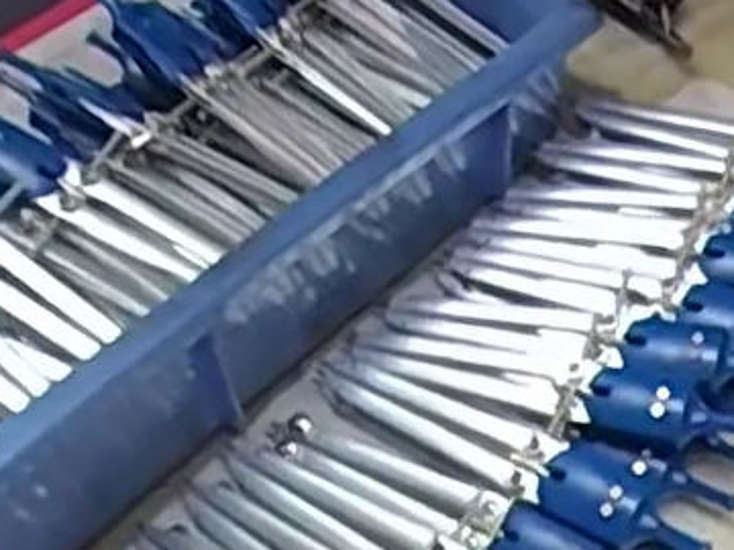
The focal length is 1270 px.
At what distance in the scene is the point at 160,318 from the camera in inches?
15.80

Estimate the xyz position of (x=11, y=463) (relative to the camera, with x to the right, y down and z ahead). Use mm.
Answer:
(-101, 54, 380)

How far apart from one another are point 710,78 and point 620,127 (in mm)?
65

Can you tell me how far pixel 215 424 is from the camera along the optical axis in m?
0.466

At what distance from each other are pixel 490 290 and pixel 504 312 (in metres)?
0.026

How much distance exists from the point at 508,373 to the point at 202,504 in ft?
0.367

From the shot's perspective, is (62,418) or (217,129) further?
(217,129)

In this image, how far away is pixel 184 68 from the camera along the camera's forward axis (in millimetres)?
500

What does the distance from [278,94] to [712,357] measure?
21.1 centimetres

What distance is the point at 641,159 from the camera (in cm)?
50.9

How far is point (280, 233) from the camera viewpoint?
0.422m

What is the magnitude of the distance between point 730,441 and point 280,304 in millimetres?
176

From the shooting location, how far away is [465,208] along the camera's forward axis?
51.0 centimetres

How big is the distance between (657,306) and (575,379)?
0.046 m

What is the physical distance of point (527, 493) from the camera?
40.4 centimetres

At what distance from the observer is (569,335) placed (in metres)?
0.431

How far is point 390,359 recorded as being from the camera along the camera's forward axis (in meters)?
0.458

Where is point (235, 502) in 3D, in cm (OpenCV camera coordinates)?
(-4.4, 7.6, 43.6)

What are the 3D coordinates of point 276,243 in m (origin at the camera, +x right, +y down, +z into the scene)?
(-0.029, -0.010, 0.421)
